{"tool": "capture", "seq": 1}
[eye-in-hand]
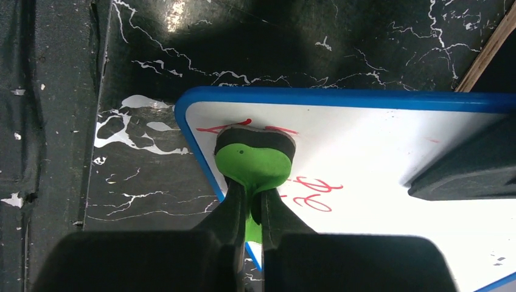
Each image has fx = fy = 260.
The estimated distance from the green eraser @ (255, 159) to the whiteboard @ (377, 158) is 0.056 metres.
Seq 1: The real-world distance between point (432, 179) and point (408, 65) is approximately 0.166 metres.
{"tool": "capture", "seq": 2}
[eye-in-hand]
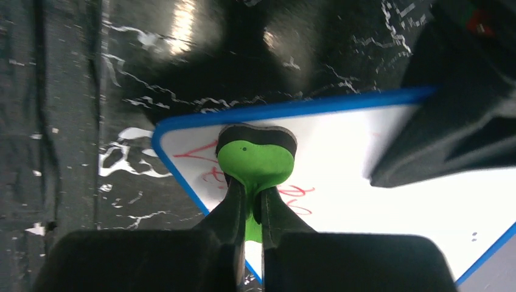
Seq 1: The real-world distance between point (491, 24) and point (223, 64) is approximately 0.275 metres.
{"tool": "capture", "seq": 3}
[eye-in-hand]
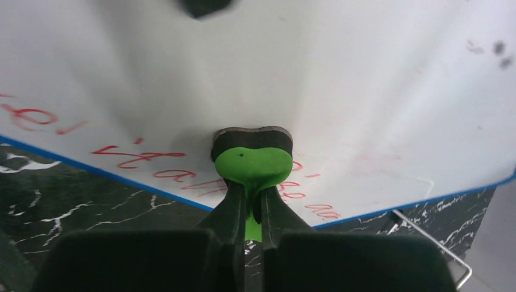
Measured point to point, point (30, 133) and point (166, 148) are 0.057 metres apart.
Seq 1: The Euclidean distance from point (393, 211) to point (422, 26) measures 0.164 metres.
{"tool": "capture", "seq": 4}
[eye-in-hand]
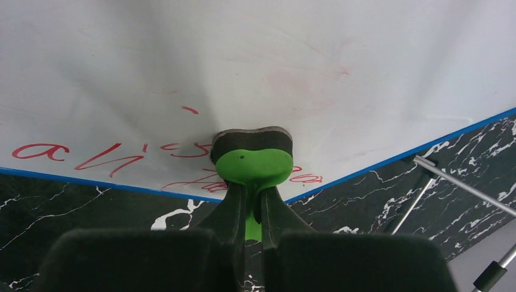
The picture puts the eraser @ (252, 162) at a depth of 0.116 metres.
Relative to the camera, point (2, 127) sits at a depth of 0.100 metres.
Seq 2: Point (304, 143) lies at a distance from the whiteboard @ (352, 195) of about 0.055 metres.
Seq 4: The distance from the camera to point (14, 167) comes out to 0.122 metres.
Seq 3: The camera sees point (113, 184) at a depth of 0.192 metres.
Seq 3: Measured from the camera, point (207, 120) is 0.116 metres away.
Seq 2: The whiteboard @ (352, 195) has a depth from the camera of 0.161 metres.
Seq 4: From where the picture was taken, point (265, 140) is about 0.116 metres away.
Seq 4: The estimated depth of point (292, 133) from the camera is 0.129 metres.
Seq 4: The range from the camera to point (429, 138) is 0.152 metres.
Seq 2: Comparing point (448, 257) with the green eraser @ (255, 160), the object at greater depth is point (448, 257).
